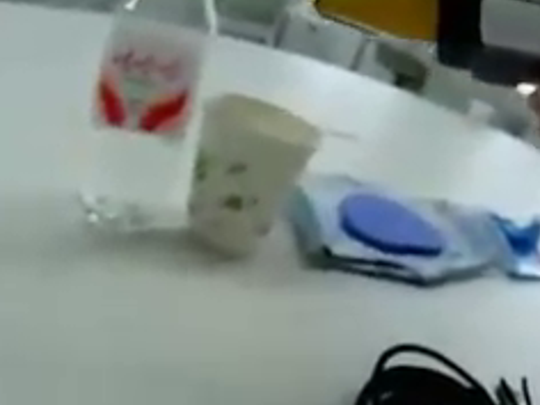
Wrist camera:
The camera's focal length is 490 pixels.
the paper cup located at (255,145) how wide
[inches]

Approximately 2.3 inches.

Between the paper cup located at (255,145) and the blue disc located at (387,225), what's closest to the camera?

The paper cup.

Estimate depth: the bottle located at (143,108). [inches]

Approximately 9.1 inches.

